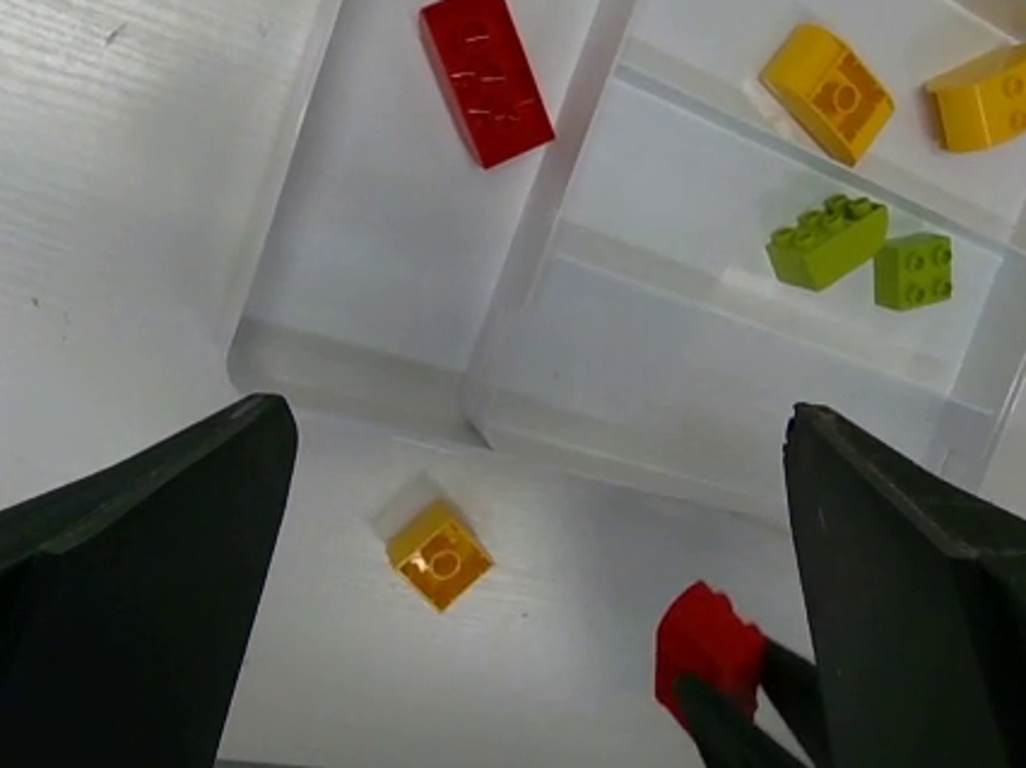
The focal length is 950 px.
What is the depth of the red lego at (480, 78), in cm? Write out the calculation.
True span ≈ 3.6 cm
Endpoints: (441, 93), (529, 60)
Apparent span = √((529 - 441)² + (93 - 60)²) = 94 px
Depth = focal length × true span / apparent span = 950 × 3.6 / 94 = 36.4 cm
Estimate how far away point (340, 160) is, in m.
0.36
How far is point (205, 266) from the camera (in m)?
0.35
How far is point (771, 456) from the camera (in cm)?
47.0
